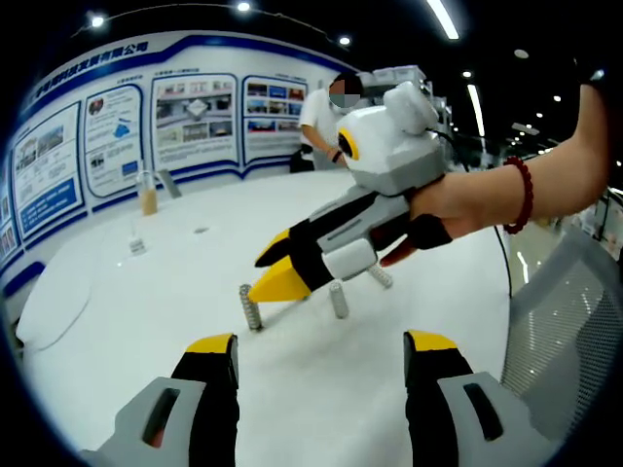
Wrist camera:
<question>I'd like the distance from the camera to the tilted spring near column 380, row 277. Measure in centimeters. Digits only.</question>
<answer>27.5</answer>
<question>Now determine: pixel column 148, row 188 or pixel column 340, row 241, which is farther from the camera?</question>
<answer>pixel column 148, row 188</answer>
<question>Do you think pixel column 241, row 215 or pixel column 352, row 361 is closer to the camera?</question>
<answer>pixel column 352, row 361</answer>
<question>Along the viewing direction, how far away is pixel column 440, row 287, in centimeters? Digits only.</question>
<answer>25.8</answer>
<question>How much farther off is pixel column 275, row 130 than pixel column 408, row 90, in centimeters? Digits only.</question>
<answer>218.2</answer>
<question>Roughly how far is pixel column 352, row 361 from the tilted spring near column 380, row 277 in the actual scene, in centimeters? Digits only.</question>
<answer>13.5</answer>
